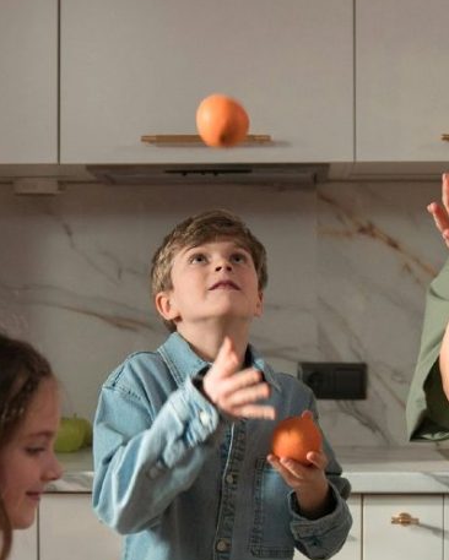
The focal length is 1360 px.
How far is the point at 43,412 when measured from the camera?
1.32 m

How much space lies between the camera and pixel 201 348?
74.7 inches

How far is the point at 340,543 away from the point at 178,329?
1.25ft

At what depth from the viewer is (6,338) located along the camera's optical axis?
1.35m

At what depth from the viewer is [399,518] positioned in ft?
8.83

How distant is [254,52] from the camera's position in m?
3.03

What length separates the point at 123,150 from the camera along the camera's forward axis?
304 centimetres

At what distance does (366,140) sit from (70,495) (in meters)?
1.01

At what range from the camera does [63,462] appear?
292 cm

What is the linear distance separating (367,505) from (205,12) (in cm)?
114

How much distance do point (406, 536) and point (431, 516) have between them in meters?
0.06

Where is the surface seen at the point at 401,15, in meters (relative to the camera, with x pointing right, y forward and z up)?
(0.39, 3.01, 0.58)

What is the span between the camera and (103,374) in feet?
11.0

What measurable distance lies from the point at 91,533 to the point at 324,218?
1023 mm

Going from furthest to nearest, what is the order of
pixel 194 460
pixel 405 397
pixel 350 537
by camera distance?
pixel 405 397
pixel 350 537
pixel 194 460

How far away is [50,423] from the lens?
1.33 meters

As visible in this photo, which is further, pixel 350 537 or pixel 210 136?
pixel 350 537

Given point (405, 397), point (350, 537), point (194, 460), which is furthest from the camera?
point (405, 397)

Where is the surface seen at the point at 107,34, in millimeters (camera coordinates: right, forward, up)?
(-258, 3052, 540)

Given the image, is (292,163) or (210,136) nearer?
(210,136)

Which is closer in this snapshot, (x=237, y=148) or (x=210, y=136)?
(x=210, y=136)

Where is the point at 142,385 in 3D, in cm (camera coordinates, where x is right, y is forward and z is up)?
(-11, 189, -15)

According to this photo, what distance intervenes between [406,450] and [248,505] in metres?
1.36
